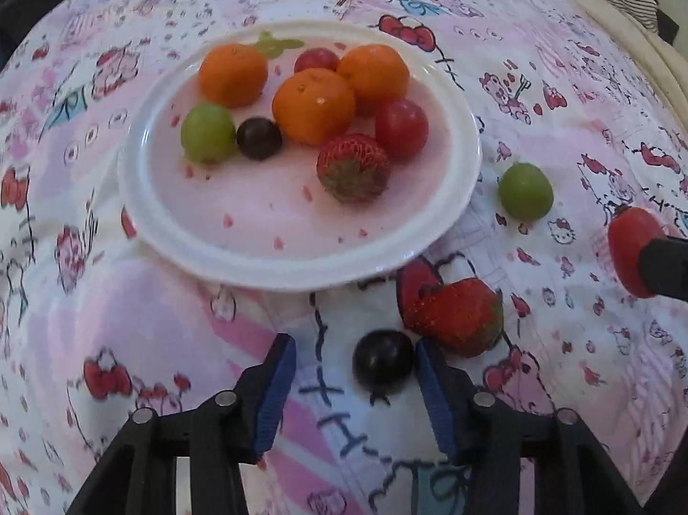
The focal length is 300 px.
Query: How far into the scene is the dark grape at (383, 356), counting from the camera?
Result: 10.9 cm
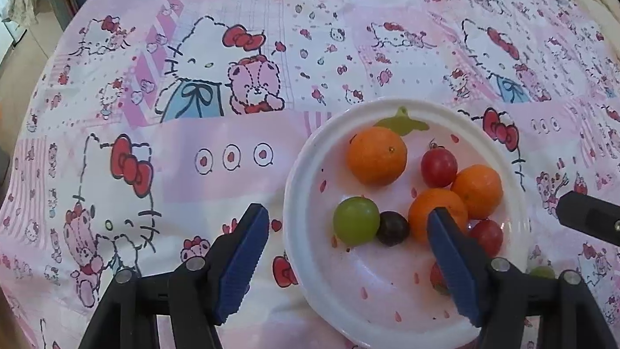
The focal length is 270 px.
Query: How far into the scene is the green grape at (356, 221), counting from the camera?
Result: 16.8 cm
